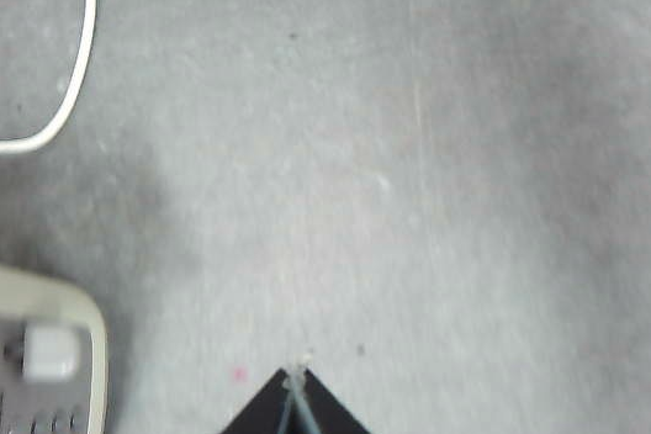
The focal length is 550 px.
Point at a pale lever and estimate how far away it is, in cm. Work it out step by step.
Position in the image: (51, 352)
Edge pixels: (22, 352), (80, 352)
Span in pixels = 80 - 22 = 58 px
True span: about 2.7 cm
Distance from the camera = focal length * true span / span in pixels = 550 * 2.7 / 58 = 25.6 cm
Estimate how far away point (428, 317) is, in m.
0.396
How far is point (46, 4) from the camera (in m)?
0.453
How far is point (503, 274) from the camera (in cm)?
39.6
